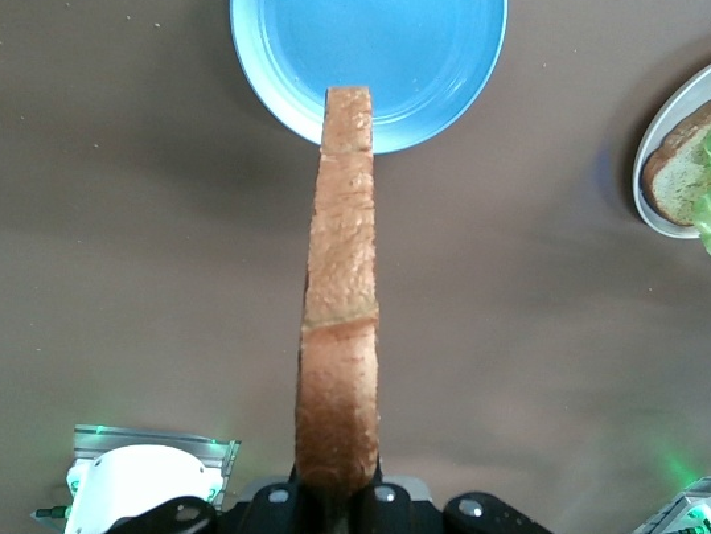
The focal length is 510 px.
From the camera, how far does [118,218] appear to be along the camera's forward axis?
1.499ft

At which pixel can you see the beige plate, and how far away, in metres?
[657, 218], 0.503 metres

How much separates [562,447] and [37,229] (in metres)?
0.752

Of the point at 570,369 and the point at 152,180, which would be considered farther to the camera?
the point at 570,369

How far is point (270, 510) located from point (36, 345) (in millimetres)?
522

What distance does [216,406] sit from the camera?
62.4 centimetres

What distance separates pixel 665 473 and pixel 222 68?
968 millimetres

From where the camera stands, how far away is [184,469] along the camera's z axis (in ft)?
2.113

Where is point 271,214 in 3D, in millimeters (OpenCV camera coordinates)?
(-77, -48, 473)

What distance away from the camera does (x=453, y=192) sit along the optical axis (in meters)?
0.482

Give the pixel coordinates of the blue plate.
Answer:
(369, 37)

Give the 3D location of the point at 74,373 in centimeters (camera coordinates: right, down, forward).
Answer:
(-30.3, 11.5, 56.2)

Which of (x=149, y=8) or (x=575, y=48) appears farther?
(x=575, y=48)

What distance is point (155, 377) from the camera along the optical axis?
58.2 cm

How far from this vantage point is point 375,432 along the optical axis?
0.116 m

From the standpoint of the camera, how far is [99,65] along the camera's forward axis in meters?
0.379

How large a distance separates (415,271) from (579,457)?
19.98 inches

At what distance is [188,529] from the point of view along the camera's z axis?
105 millimetres

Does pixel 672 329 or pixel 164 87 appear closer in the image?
pixel 164 87
